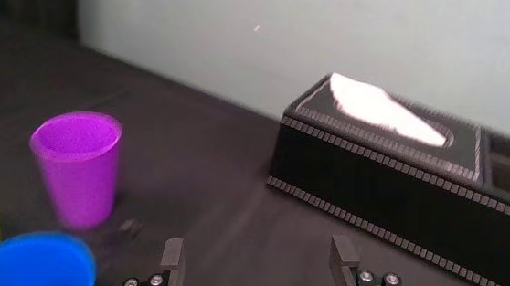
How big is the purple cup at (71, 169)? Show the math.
Real span ~ 9.9 cm
Opposite edges: (66, 226), (78, 112)
Span in the image = sqrt((78 - 66)**2 + (226 - 112)**2) = 115 px
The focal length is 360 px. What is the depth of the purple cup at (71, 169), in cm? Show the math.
Depth = focal length * real span / span in the image = 360 * 9.9 / 115 = 31.0 cm
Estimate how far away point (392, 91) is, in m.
0.67
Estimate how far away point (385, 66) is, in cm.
65.8
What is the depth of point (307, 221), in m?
0.35
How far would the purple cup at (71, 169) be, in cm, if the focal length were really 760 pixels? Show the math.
Depth = focal length * real span / span in the image = 760 * 9.9 / 115 = 65.4 cm
